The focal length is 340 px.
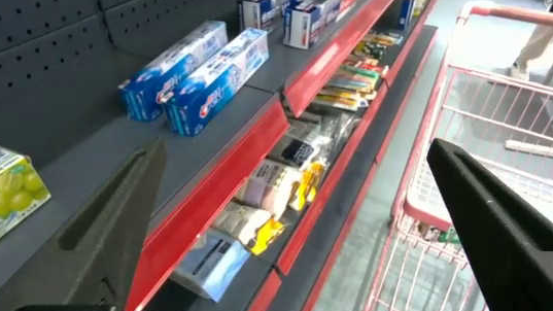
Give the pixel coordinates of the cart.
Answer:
[531, 19]

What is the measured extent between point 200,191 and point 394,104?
162.7 centimetres

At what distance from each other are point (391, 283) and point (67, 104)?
1.16m

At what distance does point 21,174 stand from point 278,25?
441mm

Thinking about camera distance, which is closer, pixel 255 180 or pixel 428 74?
pixel 255 180

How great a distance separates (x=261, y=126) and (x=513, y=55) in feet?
9.13

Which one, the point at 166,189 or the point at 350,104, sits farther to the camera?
the point at 350,104

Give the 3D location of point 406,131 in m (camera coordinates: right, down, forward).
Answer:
(0.688, -0.126, 1.804)

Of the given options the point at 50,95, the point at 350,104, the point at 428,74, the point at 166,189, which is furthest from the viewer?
the point at 428,74

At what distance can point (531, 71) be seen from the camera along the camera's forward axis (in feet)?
7.39

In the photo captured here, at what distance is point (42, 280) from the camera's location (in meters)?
0.07

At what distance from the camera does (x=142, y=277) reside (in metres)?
0.27

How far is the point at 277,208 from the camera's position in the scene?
2.573 ft

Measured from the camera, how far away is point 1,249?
273mm

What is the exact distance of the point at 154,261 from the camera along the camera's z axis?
11.10 inches

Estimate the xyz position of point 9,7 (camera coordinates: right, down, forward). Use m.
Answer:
(-0.342, -0.190, 0.437)

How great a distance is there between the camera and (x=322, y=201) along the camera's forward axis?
883 millimetres

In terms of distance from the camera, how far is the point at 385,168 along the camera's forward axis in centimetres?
161.5
